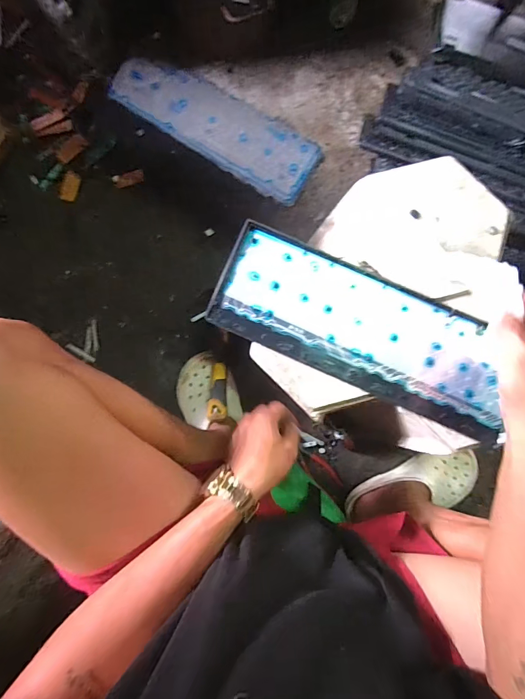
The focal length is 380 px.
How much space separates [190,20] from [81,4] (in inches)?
7.79

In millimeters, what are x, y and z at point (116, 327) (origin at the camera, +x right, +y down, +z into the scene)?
(-283, -43, 727)

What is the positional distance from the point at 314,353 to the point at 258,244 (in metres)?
0.161

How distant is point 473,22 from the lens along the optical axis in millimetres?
704

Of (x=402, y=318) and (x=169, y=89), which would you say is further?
(x=169, y=89)

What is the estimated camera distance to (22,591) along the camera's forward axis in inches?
24.73

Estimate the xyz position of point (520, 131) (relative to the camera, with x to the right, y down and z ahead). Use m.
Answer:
(0.459, -0.388, 0.668)

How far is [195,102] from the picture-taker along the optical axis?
0.757 metres

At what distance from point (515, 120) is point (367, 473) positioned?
27.26 inches

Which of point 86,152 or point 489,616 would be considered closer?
point 489,616

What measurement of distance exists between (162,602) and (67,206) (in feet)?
2.352

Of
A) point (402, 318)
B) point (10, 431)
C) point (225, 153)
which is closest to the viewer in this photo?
point (10, 431)

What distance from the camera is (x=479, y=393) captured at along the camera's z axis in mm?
482

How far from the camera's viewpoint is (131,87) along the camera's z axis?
74.6 cm

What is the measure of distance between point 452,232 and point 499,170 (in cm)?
31.8

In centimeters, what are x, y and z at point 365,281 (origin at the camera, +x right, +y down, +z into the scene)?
(13.3, -8.8, 48.6)

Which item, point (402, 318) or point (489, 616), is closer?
point (489, 616)

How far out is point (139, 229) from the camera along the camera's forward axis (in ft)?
2.448

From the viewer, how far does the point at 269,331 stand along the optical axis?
494mm

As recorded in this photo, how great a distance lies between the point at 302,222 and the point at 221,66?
37.2 centimetres

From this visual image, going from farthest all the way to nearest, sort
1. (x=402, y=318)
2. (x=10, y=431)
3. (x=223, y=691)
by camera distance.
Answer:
1. (x=402, y=318)
2. (x=10, y=431)
3. (x=223, y=691)

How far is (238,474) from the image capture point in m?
0.411

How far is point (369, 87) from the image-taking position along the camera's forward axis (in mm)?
765
